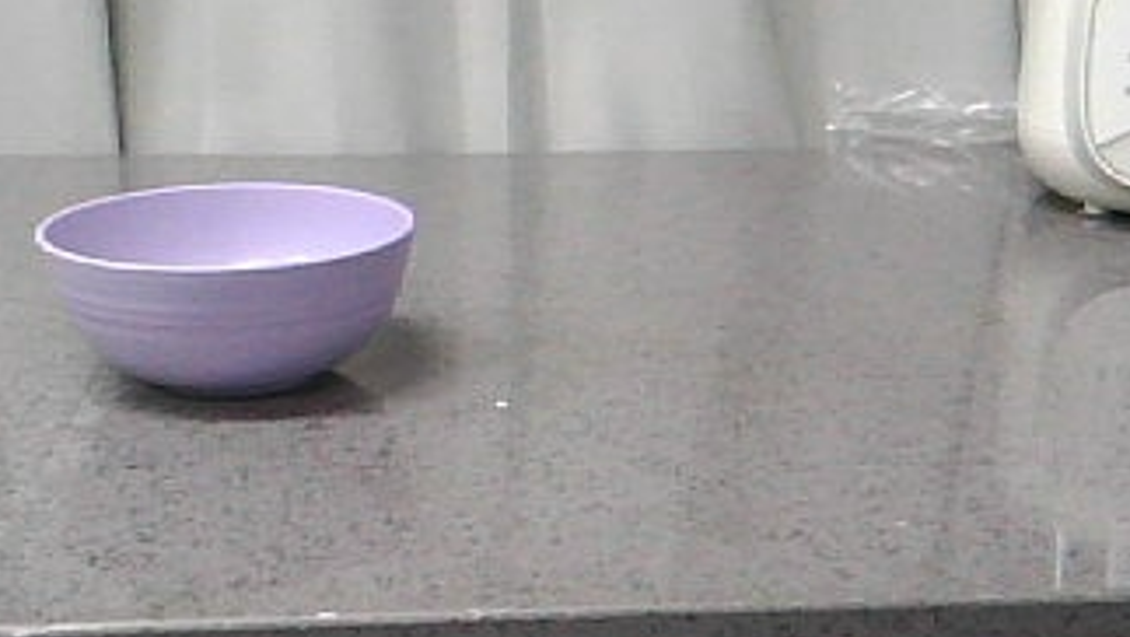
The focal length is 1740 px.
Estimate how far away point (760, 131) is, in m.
1.09
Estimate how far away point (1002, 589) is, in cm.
48.0
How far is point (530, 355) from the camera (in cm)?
67.8
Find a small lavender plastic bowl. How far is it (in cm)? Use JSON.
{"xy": [229, 288], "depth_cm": 57.4}
